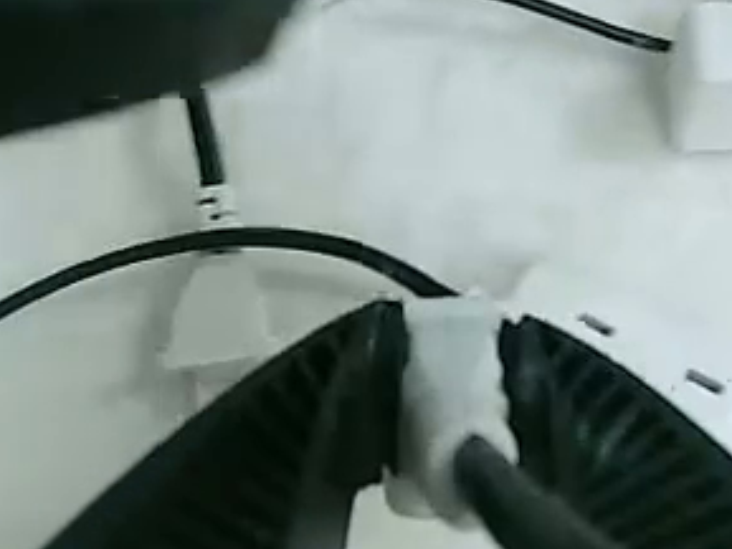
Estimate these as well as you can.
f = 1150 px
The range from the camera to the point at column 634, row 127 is 25.1 centimetres.
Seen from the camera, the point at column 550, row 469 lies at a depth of 10.8 centimetres.
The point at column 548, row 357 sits 12.3 centimetres from the camera.
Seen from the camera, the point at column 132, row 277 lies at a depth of 24.8 centimetres.
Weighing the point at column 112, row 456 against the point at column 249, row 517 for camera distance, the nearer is the point at column 249, row 517.
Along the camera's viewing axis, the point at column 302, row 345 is 12.2 centimetres out.
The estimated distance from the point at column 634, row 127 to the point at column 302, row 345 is 15.1 centimetres.
